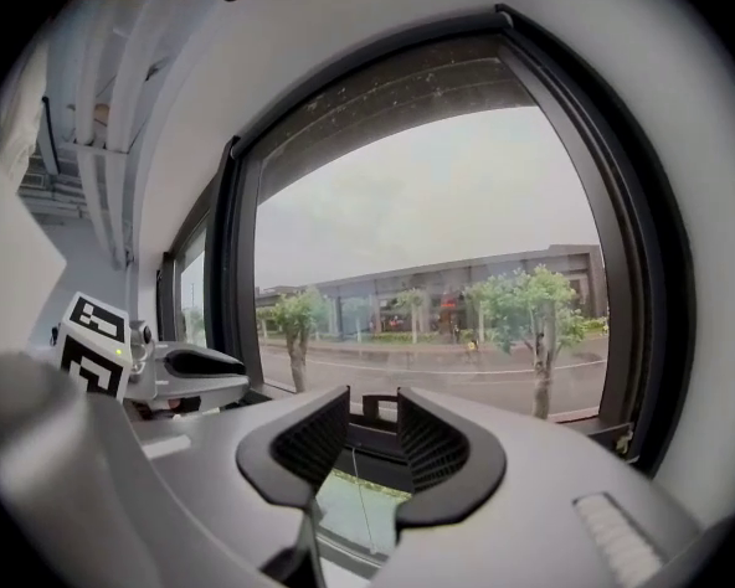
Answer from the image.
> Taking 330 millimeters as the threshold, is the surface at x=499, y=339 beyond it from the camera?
Nope
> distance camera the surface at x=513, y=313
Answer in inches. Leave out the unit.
8.5
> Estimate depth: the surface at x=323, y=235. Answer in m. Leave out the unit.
0.374
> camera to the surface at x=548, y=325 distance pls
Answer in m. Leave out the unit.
0.192
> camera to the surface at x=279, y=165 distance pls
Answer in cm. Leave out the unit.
46.0
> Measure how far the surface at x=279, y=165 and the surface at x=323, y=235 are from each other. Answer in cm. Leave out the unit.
31.5
